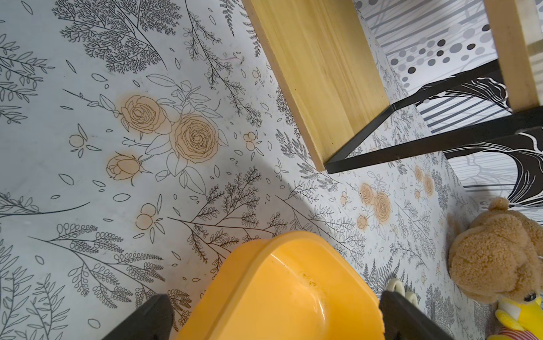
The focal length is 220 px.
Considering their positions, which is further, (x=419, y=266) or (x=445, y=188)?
(x=445, y=188)

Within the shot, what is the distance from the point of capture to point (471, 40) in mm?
362

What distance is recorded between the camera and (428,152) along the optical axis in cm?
17.2

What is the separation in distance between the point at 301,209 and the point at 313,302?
0.294 ft

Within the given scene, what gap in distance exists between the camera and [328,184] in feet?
0.904

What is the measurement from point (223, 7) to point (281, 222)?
0.673 ft

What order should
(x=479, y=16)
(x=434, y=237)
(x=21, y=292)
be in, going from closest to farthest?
(x=21, y=292) → (x=479, y=16) → (x=434, y=237)

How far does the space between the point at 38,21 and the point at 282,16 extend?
20.5cm

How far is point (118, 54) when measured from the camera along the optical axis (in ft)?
0.544

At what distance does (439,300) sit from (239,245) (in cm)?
42.0

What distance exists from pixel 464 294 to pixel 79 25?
66.2 cm

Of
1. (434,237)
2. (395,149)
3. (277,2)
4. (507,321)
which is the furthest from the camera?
(507,321)

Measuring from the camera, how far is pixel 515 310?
520 mm

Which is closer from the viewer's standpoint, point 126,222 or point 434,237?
point 126,222

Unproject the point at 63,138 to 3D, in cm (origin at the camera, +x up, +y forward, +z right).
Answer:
(1.8, 14.2, -13.0)

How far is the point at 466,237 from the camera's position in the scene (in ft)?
1.364

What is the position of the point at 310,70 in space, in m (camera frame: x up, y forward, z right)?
(0.108, 0.268, 0.046)

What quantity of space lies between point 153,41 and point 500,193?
0.743 metres

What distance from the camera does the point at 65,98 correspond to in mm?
145

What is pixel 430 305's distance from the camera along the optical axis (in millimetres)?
376

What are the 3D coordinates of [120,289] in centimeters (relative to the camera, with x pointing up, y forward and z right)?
(-7.3, 14.7, -9.9)

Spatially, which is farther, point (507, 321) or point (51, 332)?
point (507, 321)

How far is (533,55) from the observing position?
133 mm
